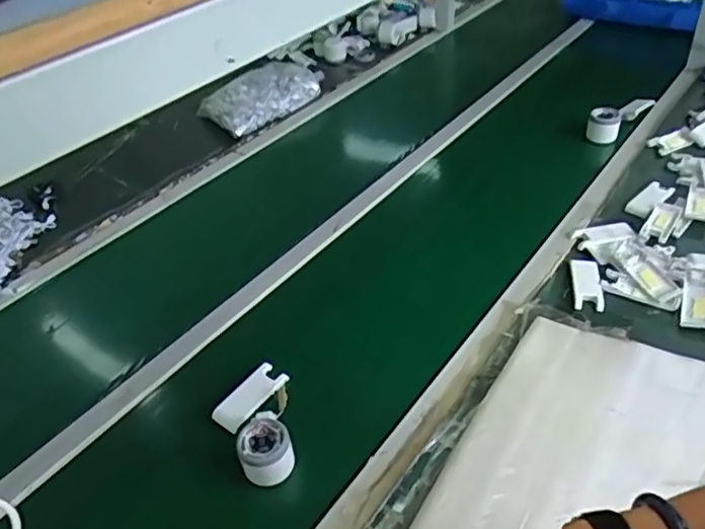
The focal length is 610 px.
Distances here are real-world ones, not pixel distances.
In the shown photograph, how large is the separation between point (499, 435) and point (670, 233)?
494 mm

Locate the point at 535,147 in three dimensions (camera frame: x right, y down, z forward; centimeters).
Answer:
(40.7, -26.0, 135.3)

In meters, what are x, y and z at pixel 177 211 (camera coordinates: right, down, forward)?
(-0.330, -0.101, 1.149)

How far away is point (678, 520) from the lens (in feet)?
1.258

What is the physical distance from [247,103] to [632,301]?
0.904m

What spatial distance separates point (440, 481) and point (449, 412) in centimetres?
9.0

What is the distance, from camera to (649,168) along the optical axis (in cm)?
114.4

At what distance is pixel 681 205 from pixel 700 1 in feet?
4.389

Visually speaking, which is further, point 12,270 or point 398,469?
point 12,270

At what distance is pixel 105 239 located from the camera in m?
1.107

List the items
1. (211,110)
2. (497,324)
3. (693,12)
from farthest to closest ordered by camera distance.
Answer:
(693,12) > (211,110) > (497,324)

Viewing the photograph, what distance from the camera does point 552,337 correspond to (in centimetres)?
81.5

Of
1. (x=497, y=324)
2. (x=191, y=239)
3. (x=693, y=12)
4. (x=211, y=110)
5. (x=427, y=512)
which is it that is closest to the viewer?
(x=427, y=512)

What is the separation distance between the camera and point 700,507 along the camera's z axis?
15.36 inches

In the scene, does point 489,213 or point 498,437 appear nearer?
point 498,437

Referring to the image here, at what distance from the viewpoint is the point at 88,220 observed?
3.779 feet

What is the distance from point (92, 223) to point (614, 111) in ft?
3.405

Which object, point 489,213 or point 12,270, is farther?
point 489,213

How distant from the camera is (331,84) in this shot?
5.090ft

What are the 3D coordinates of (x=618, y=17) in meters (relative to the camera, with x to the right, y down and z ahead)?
(0.826, -0.766, 1.887)

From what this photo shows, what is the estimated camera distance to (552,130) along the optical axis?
1300mm

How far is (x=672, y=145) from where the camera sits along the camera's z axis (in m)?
1.198

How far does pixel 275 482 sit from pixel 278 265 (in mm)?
421
